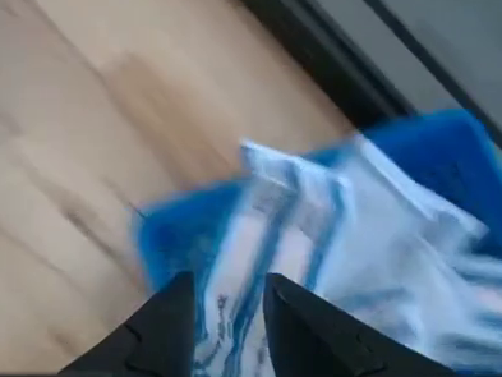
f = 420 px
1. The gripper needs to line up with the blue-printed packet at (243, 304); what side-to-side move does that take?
With respect to the gripper tips, the lateral displacement of the blue-printed packet at (243, 304) is 0.5 cm right.
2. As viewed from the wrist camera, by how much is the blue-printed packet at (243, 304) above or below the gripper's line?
In the eye-in-hand camera, the up/down gap between the gripper's aim and the blue-printed packet at (243, 304) is 1.5 cm down.
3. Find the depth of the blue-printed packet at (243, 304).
The camera is separated from the blue-printed packet at (243, 304) by 12.8 cm.
